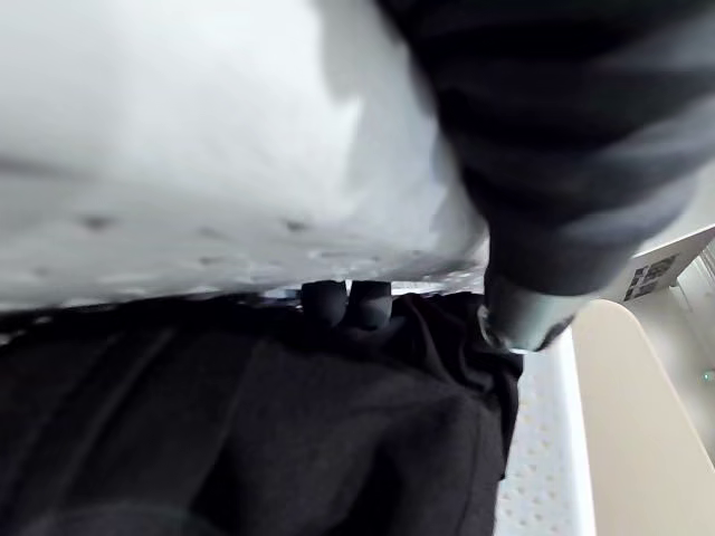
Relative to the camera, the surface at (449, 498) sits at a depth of 8.2 cm.
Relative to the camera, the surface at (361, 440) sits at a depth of 8.2 cm.
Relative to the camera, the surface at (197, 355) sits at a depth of 6.9 cm.
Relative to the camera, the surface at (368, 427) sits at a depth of 8.4 cm.
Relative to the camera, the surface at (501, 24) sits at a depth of 4.8 cm.
